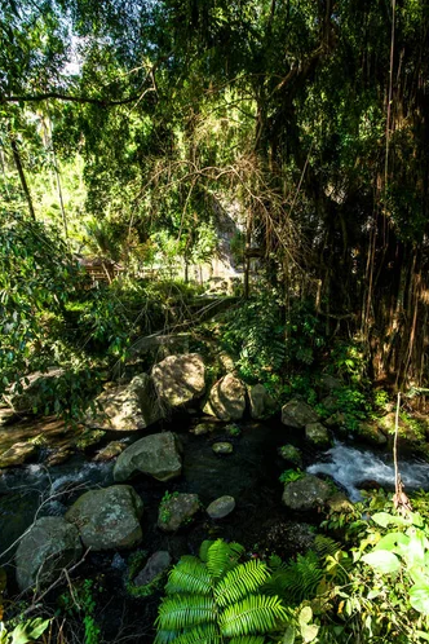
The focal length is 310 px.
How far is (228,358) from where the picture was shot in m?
6.29

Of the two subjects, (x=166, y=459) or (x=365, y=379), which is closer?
(x=166, y=459)

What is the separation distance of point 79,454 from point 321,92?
6.22 m

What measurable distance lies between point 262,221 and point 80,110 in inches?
117

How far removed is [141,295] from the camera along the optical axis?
5998 mm

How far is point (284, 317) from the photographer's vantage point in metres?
5.95

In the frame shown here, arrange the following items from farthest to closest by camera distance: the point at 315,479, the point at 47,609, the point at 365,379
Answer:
the point at 365,379 > the point at 315,479 > the point at 47,609

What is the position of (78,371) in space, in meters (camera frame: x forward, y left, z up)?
(2.33, 1.04, -0.39)

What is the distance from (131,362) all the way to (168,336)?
3.27 ft

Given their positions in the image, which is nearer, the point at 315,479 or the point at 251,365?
the point at 315,479

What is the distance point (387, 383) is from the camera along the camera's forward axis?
17.5 ft

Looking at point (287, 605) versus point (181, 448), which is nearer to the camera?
point (287, 605)

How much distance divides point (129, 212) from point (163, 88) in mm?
2120

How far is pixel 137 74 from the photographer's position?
14.4 feet

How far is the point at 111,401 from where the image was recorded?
212 inches

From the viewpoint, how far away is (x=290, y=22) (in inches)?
158

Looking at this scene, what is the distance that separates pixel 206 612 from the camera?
1.60 m

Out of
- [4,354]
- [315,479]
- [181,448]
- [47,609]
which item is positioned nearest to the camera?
[4,354]

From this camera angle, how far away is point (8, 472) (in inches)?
170

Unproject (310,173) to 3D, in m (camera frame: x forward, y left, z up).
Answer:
(5.15, -1.53, 2.33)

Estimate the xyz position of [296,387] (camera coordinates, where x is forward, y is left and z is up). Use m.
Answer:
(5.70, -1.51, -1.23)

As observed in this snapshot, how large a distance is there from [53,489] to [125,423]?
4.88 feet

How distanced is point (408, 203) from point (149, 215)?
363 cm
